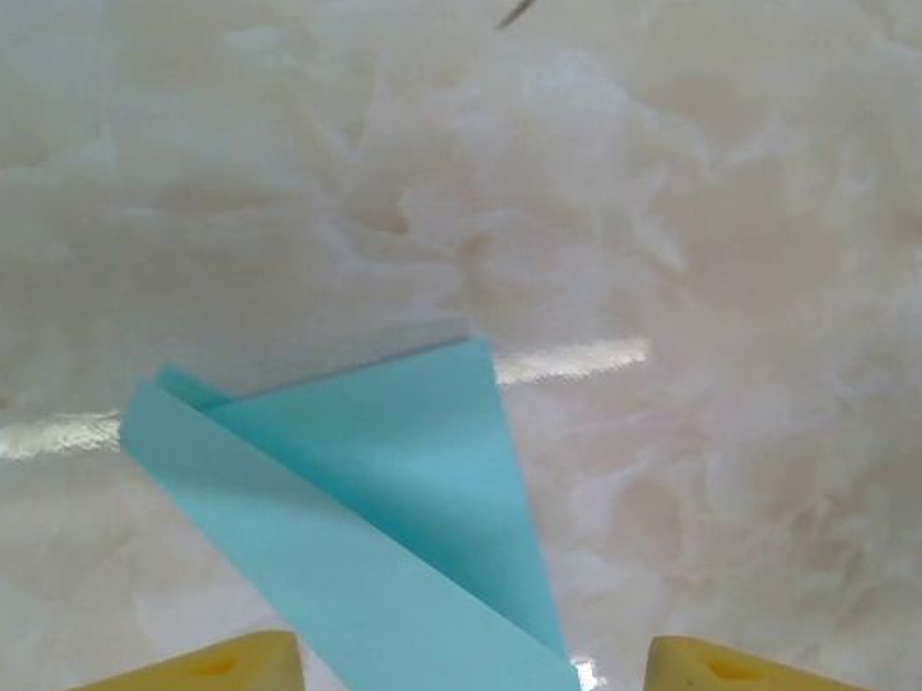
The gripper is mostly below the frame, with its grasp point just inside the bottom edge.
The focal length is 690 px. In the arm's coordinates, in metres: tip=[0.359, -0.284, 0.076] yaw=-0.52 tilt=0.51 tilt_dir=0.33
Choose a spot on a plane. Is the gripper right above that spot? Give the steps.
Plane: pixel (396, 551)
Where the gripper would land: (380, 551)
Gap right in the picture ~ 0.004 m
Gap up in the picture ~ -0.001 m
Picture right, in the arm's axes = (cos(yaw), sin(yaw)) = (cos(-0.52), sin(-0.52)) = (0.868, -0.497)
Picture up, in the arm's axes = (-sin(yaw), cos(yaw)) = (0.497, 0.868)
Move = gap right * picture right + gap up * picture up = 0.004 * (0.868, -0.497) + (-0.001) * (0.497, 0.868) = (0.003, -0.003) m
New position = tip + move = (0.359, -0.284) + (0.003, -0.003) = (0.362, -0.287) m
Distance to move = sqrt(0.003**2 + (-0.003)**2) = 0.004 m
Lined up (within 0.02 m)? 0.004 < 0.02, so yes
